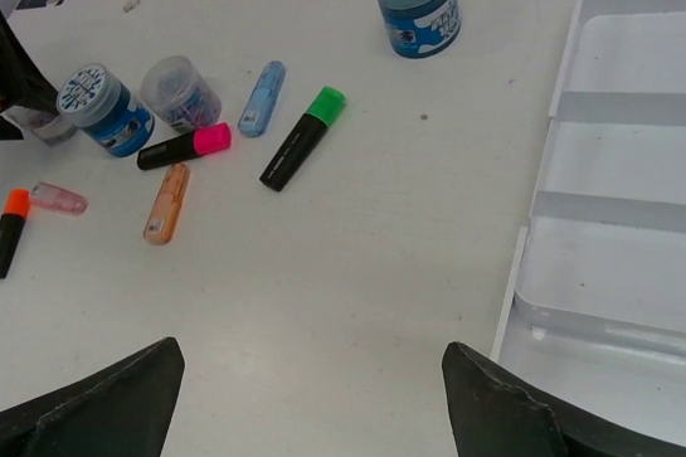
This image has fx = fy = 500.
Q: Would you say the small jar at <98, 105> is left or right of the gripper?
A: Confirmed: left.
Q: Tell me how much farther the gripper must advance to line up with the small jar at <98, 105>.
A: About 36.1 centimetres.
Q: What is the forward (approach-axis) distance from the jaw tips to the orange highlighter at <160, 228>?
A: 25.4 centimetres more.
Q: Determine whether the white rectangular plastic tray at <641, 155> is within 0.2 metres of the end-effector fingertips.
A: No.
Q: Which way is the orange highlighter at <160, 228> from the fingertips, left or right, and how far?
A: 15.4 centimetres left, approximately.
